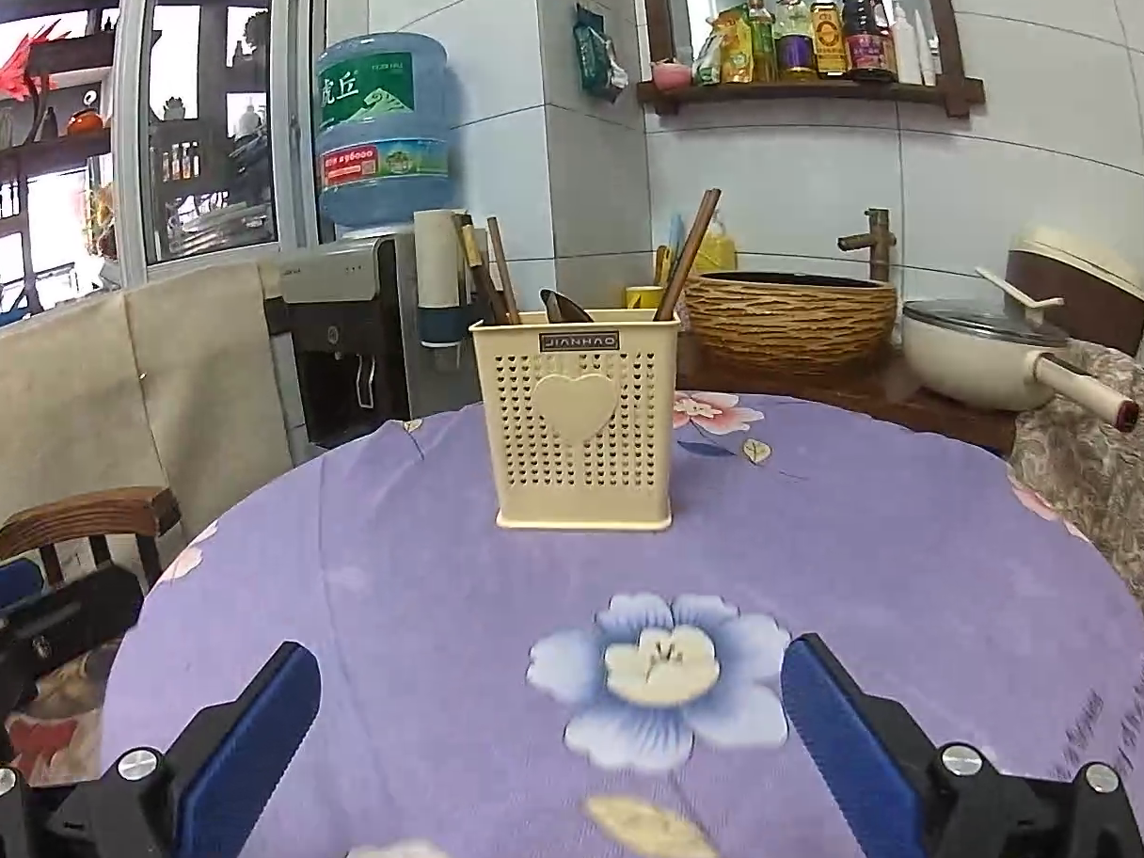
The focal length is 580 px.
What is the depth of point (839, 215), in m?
1.030
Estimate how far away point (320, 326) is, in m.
1.024
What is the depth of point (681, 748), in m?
0.236
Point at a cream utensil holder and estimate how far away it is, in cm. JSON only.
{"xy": [579, 418], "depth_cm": 40.0}
